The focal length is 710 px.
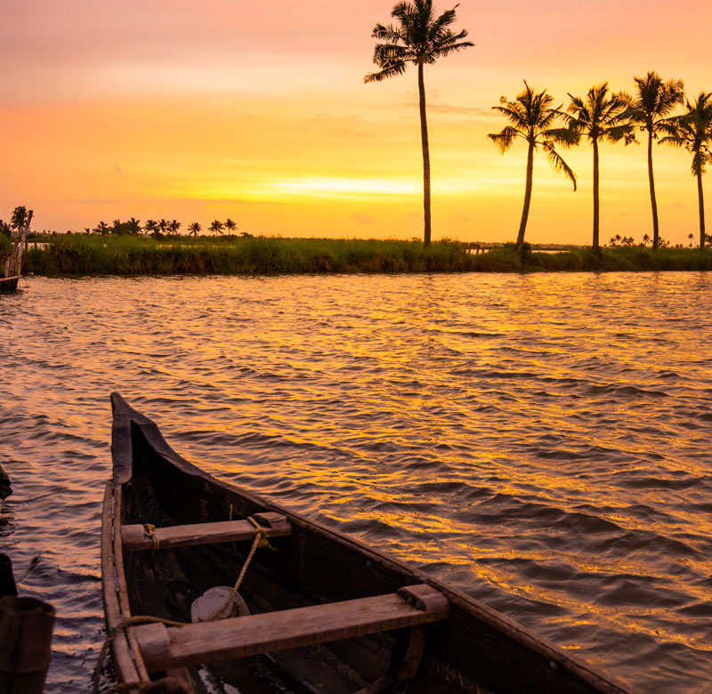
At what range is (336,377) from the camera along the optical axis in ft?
42.8

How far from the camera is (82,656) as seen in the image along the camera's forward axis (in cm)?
438

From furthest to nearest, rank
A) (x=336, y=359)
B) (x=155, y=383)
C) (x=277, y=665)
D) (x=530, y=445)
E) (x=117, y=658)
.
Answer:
(x=336, y=359) → (x=155, y=383) → (x=530, y=445) → (x=277, y=665) → (x=117, y=658)

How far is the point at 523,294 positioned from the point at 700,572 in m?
27.0

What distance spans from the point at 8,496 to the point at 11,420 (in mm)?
3344

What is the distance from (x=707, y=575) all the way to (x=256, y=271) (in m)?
36.9

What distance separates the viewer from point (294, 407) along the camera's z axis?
10.8 meters

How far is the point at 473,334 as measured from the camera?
62.2ft

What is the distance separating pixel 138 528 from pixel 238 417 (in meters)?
5.88

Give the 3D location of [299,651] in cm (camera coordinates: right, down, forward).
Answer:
(-31, 169, 396)

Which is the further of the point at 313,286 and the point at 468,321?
the point at 313,286

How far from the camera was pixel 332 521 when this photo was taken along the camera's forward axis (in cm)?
652

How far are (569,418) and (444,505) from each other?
3.81 meters

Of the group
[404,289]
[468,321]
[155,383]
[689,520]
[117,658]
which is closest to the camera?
[117,658]

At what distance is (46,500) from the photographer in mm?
6938

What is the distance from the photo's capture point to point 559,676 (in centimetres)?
295

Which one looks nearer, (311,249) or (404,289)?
(404,289)

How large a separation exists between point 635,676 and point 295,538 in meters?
2.18

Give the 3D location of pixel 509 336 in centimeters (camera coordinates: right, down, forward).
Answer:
(397, -26, 1847)

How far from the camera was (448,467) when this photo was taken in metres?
8.02

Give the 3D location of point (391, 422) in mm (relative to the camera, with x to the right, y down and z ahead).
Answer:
(494, 1056, 10031)

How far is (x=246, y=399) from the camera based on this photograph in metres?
11.3

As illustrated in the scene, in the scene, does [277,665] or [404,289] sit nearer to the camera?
[277,665]
